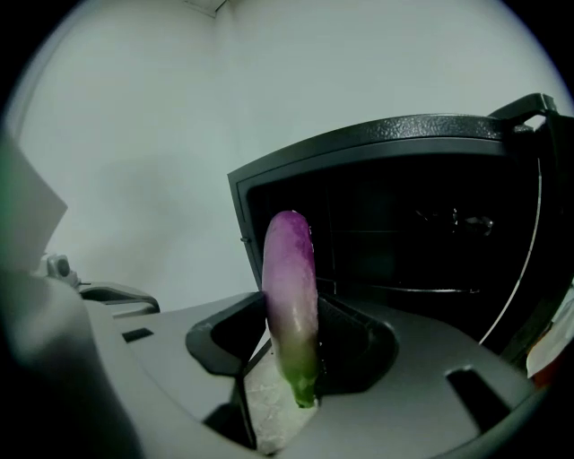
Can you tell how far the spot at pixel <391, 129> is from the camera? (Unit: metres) 0.078 metres
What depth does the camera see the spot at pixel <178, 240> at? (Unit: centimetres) 43.4 centimetres
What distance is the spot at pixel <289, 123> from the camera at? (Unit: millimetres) 436 millimetres
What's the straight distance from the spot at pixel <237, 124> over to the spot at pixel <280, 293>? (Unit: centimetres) 75.2 centimetres
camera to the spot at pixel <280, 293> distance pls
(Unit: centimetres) 8.7 centimetres
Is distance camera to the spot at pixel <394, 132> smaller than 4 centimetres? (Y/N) N
